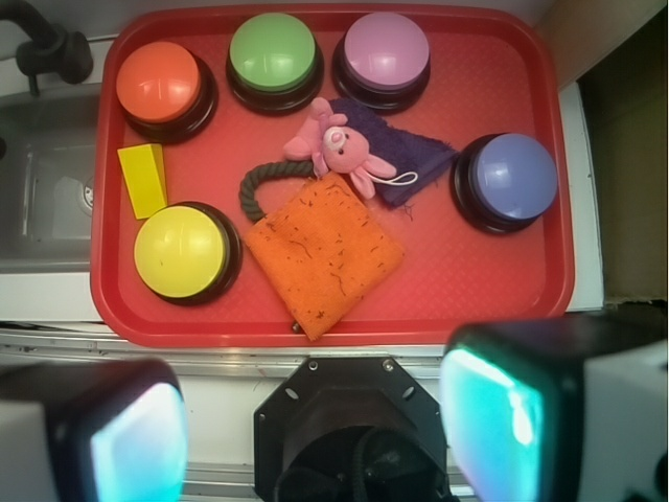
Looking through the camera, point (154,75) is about 26.6 cm away.
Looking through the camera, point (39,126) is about 30.7 cm away.
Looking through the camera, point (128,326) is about 27.6 cm away.
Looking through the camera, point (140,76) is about 26.7 cm away.
